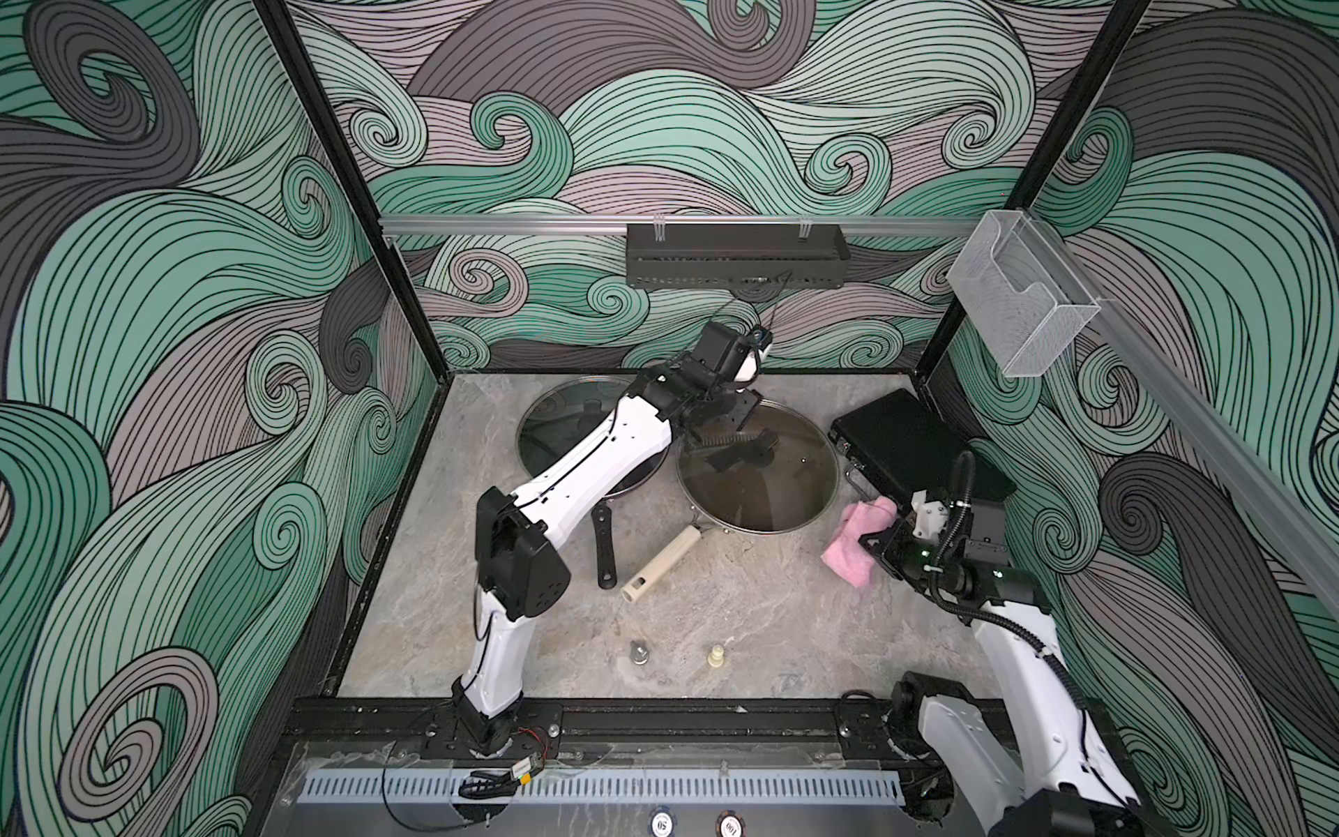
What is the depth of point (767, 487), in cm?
117.5
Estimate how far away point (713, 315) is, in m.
1.17
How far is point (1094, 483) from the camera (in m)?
0.80
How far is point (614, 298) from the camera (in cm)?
113.0
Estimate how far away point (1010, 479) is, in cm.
97.6
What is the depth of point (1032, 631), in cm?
50.4
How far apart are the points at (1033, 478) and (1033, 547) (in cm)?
12.5
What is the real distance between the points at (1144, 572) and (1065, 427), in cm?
24.2
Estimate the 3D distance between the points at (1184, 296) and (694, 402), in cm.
66.0
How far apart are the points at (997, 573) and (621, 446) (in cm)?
44.0
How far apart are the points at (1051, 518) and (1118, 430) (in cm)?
20.5
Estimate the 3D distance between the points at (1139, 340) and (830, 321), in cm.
56.3
